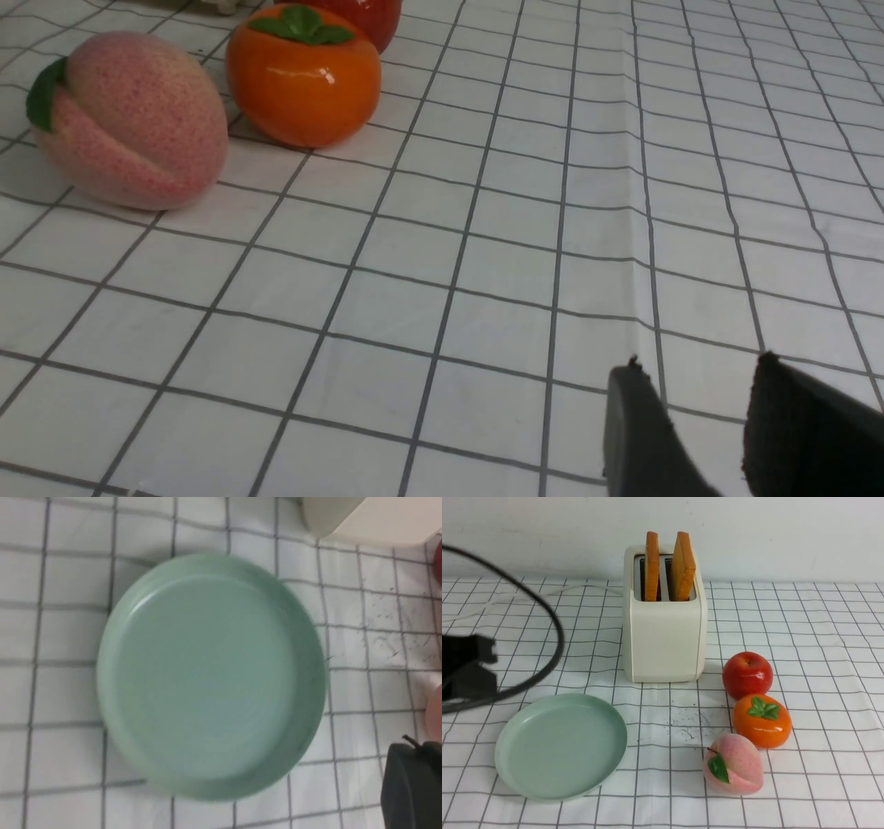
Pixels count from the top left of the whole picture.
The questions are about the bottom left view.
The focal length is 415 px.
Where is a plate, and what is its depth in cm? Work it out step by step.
Location: (211, 676)
Edge pixels: (192, 798), (230, 556)
Span in pixels = sqrt((230 - 192)^2 + (798 - 556)^2) = 245 px
Actual span ≈ 19.1 cm
Depth = focal length * actual span / span in pixels = 415 * 19.1 / 245 = 32.4 cm
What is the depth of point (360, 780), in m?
0.369
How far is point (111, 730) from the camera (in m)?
0.292
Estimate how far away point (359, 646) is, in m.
0.400
